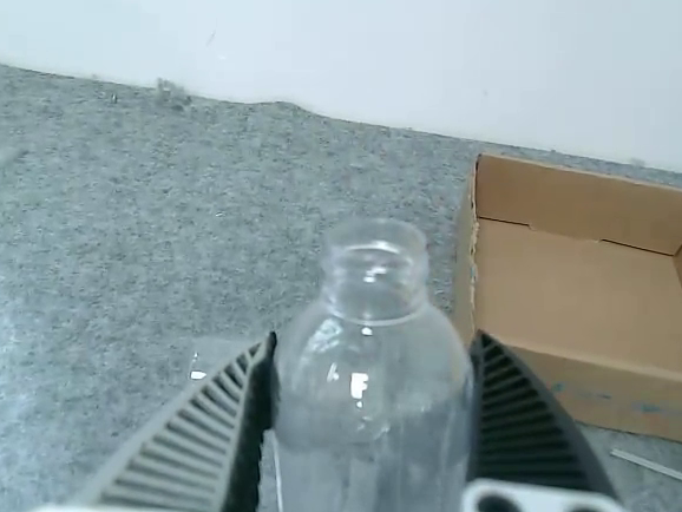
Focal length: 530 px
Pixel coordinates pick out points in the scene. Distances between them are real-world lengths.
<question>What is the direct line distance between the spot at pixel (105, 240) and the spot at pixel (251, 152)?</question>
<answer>13.9 centimetres</answer>
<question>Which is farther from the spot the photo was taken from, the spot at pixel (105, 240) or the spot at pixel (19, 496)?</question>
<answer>Looks like the spot at pixel (105, 240).</answer>
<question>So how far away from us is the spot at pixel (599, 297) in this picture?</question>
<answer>Roughly 37.5 centimetres from the viewpoint.</answer>
